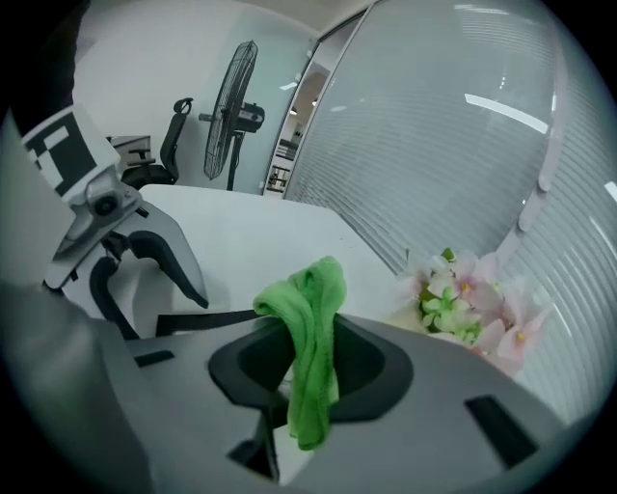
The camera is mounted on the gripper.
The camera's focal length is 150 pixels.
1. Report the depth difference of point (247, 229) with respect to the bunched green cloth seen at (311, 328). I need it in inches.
6.5
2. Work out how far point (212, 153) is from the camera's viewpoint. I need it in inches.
20.4
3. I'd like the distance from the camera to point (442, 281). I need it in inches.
3.9
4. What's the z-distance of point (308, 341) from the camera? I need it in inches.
3.6
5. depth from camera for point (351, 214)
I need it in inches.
21.4
